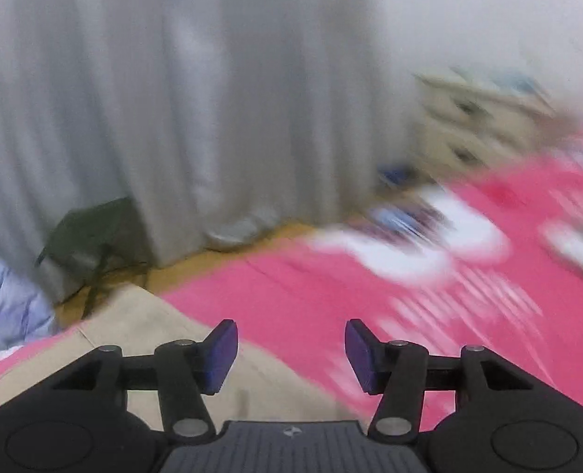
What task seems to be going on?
The robot seems to be handling or arranging fabric on a bed.
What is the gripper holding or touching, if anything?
Possibly the beige fabric below it
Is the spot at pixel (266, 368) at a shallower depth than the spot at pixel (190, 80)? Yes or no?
Yes.
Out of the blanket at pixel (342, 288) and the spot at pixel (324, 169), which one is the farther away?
The spot at pixel (324, 169) is the farther one.
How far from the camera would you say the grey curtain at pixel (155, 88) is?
Close to 91.4cm.
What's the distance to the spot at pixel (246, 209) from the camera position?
That's 123.0cm.
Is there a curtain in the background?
Yes, a grey curtain hangs in the background.
